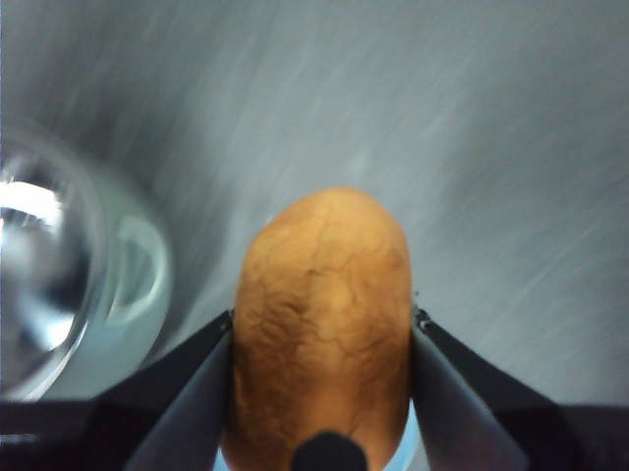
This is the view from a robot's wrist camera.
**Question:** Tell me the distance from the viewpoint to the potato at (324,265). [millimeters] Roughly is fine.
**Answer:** 101

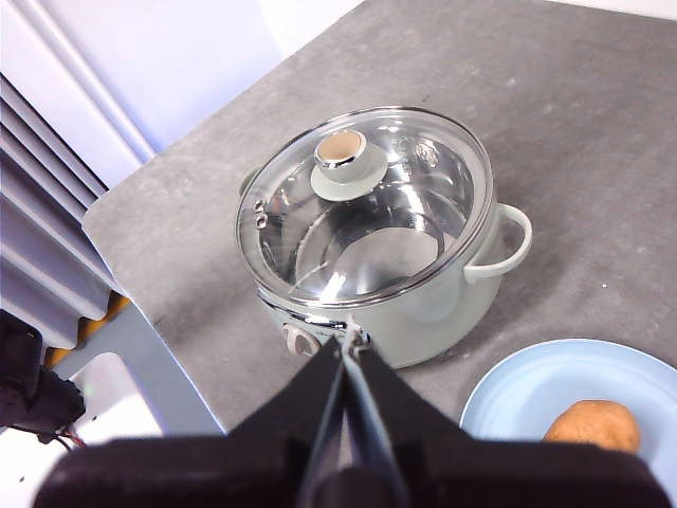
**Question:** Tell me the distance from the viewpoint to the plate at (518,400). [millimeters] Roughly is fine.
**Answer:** 407

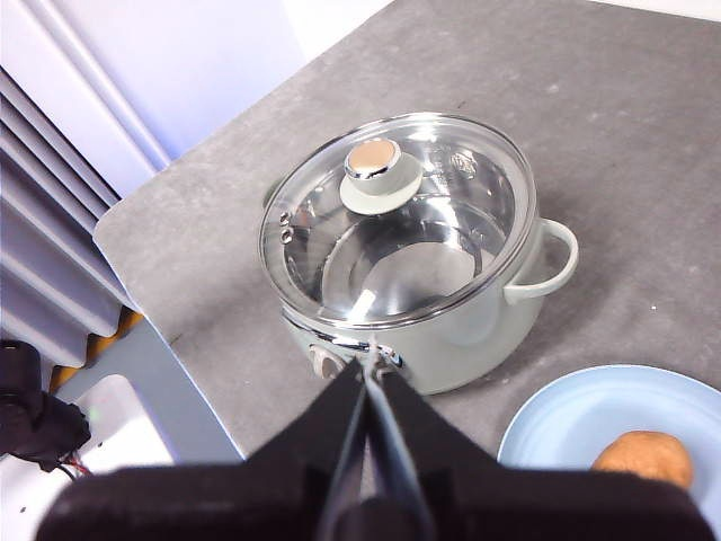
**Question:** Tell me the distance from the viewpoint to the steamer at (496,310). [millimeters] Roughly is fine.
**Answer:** 380

